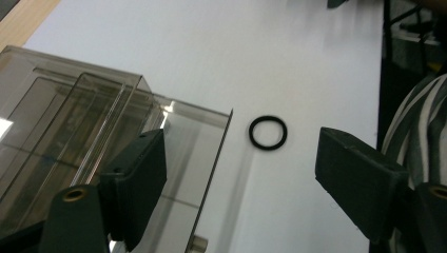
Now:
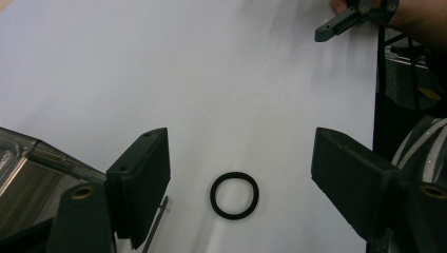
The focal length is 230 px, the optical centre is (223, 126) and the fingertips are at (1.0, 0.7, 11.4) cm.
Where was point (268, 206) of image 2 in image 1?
[295, 140]
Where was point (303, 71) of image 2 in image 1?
[316, 36]
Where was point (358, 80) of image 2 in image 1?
[365, 42]
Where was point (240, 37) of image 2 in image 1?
[262, 11]
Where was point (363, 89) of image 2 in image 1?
[369, 49]
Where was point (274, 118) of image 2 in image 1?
[295, 75]
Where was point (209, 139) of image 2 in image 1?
[243, 92]
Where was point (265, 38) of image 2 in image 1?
[283, 11]
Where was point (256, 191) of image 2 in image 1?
[285, 129]
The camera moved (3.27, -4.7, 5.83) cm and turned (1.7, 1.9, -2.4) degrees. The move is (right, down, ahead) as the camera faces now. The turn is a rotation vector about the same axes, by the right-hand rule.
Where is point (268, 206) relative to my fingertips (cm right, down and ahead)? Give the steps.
Match in image 1: (295, 140)
Lens distortion: small
With the camera's turn undone = (295, 140) rotated by (-1.7, -1.9, 2.4) degrees = (286, 150)
Disparity in y = 150 − 206 = -56 px
Pixels from centre = 150 − 126 = 24 px
Depth = (focal length × move down − pixels from centre × move ahead) / disparity = (230 × (-4.7) − 24 × 5.83) / (-56) = (-1081 − 139.92) / (-56) = -1220.92 / (-56) = 21.8 cm
Right of the camera = (x − centre x) × depth / focal length = (268 − 223) × 21.8 / 230 = 4.3 cm
Down from the camera = (y − centre y) × depth / focal length = (206 − 126) × 21.8 / 230 = 7.6 cm
Offset = (right, down, depth) − fingertips = (4.3, 7.6, 21.8) − (1.0, 0.7, 11.4) = (3.3, 6.9, 10.4) cm
Would closing now pinch that exact spot? no
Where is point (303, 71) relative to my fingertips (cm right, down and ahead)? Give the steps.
Match in image 1: (316, 36)
Lens distortion: small
With the camera's turn undone = (316, 36) rotated by (-1.7, -1.9, 2.4) degrees = (310, 49)
Disparity in y = 49 − 71 = -22 px
Pixels from centre = 49 − 126 = -77 px
Depth = (focal length × move down − pixels from centre × move ahead) / disparity = (230 × (-4.7) − (-77) × 5.83) / (-22) = (-1081 − (-448.91)) / (-22) = -632.09 / (-22) = 28.7 cm
Right of the camera = (x − centre x) × depth / focal length = (303 − 223) × 28.7 / 230 = 10.0 cm
Down from the camera = (y − centre y) × depth / focal length = (71 − 126) × 28.7 / 230 = -6.9 cm
Offset = (right, down, depth) − fingertips = (10.0, -6.9, 28.7) − (1.0, 0.7, 11.4) = (9.0, -7.6, 17.3) cm
Would closing now pinch that exact spot? no
